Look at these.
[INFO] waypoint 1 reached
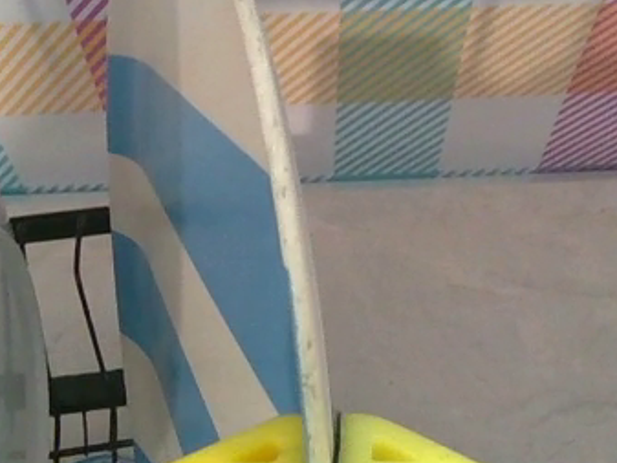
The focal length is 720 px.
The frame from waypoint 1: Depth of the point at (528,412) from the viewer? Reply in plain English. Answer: 493 mm from the camera.
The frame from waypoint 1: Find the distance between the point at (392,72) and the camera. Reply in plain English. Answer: About 515 mm.
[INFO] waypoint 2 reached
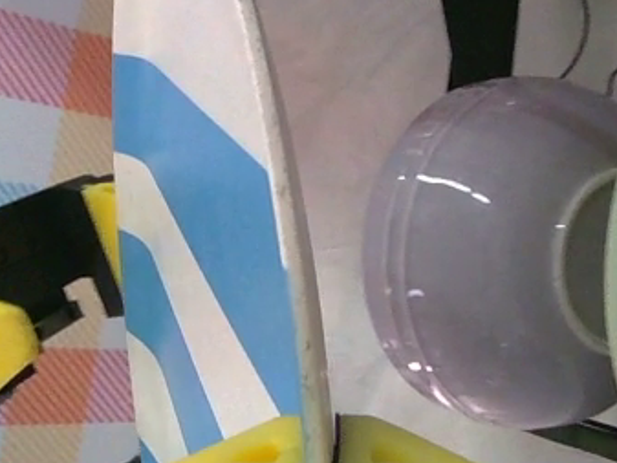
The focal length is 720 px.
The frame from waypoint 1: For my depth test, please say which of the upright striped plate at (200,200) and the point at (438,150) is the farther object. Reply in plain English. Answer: I'd go with the point at (438,150).
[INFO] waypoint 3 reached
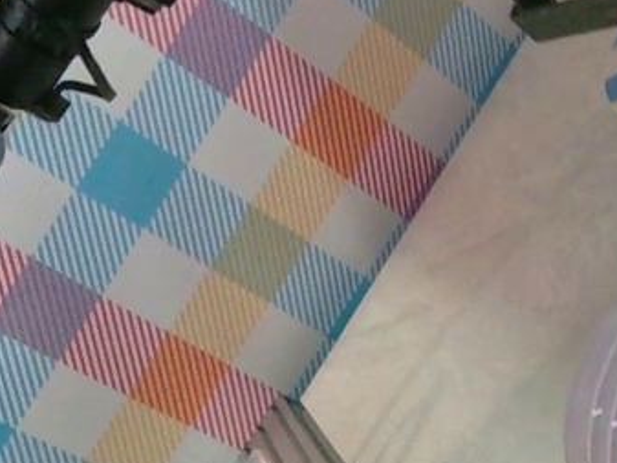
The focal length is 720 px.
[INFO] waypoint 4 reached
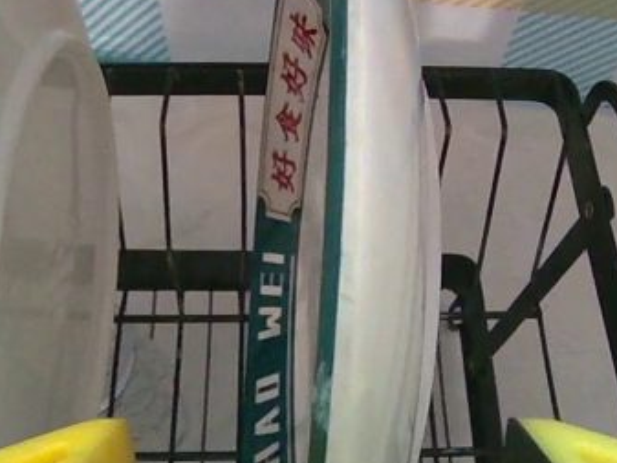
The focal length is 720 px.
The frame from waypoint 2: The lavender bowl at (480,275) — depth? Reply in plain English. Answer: 261 mm from the camera.
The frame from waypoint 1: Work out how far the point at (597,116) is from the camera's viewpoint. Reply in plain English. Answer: Roughly 566 mm.
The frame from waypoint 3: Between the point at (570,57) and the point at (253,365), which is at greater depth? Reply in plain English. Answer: That's the point at (253,365).
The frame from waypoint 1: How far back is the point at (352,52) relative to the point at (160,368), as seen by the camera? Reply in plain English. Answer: Around 280 mm deeper.
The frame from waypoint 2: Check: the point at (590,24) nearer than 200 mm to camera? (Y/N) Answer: N
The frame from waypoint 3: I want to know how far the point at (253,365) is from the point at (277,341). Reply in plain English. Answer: approx 40 mm
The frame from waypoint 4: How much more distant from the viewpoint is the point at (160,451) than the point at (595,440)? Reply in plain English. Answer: Depth difference is 342 mm.
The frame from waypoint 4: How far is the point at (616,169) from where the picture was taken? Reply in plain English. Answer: Somewhere near 538 mm.
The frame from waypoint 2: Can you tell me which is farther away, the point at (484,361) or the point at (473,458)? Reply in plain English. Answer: The point at (473,458), by depth.
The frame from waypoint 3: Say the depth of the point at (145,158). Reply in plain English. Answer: It's roughly 790 mm from the lens.
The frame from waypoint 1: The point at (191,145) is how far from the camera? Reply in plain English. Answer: Around 155 mm.
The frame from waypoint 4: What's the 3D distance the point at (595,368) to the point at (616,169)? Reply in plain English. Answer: It's about 159 mm.
